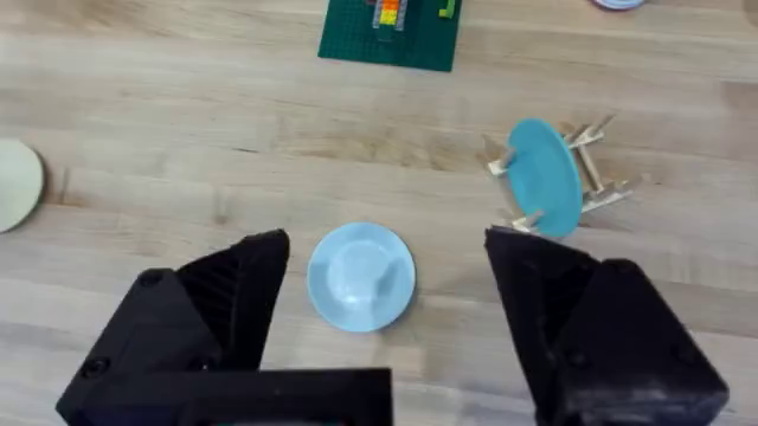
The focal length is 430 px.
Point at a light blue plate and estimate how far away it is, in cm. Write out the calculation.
Pixel: (360, 276)
Edges: (306, 277), (415, 277)
Size in pixels = 415 − 306 = 109 px
Actual size ≈ 11.6 cm
Distance = focal length × actual size ÷ size in pixels = 430 × 11.6 ÷ 109 = 45.8 cm
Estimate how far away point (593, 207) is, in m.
0.443
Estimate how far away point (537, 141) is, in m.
0.393
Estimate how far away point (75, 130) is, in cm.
52.7
